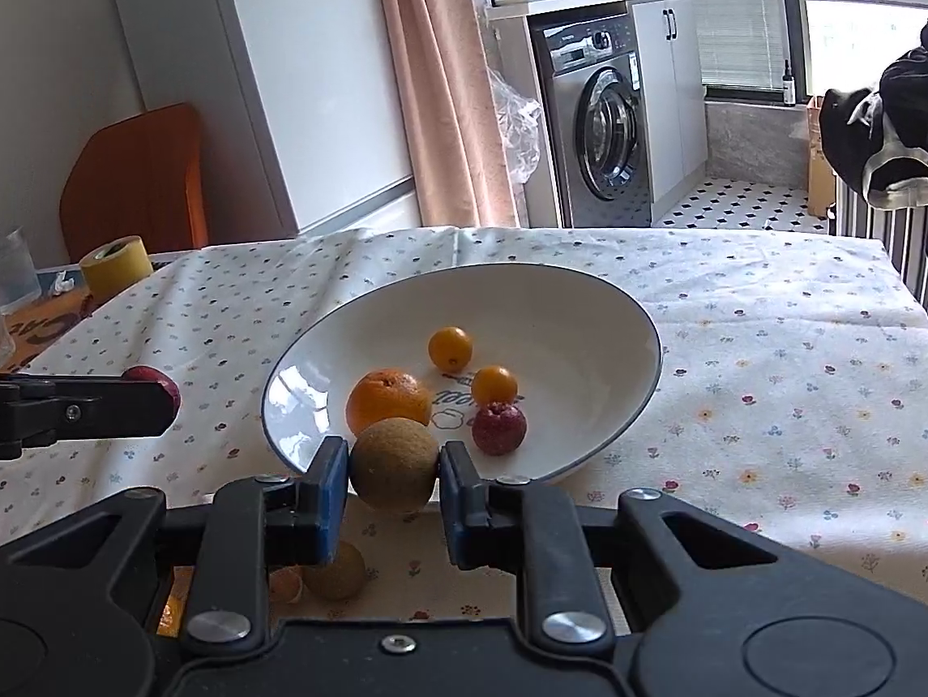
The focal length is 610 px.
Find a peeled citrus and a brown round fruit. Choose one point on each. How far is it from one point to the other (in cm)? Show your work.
Peeled citrus: at (387, 392), depth ≈ 29.1 cm
Brown round fruit: at (395, 453), depth ≈ 12.8 cm
Gap in the image plane ≈ 1.0 cm
Depth gap = 29.1 − 12.8 = 16.3 cm
Total distance = √(gap in the image plane² + depth gap²) = √(1.0² + 16.3²) = 16.3 cm
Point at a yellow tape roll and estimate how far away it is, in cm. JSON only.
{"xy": [121, 264], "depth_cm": 60.9}
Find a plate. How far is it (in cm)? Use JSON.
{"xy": [580, 347], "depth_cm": 32.7}
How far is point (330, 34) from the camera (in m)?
1.10
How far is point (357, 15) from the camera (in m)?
1.14
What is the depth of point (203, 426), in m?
0.37
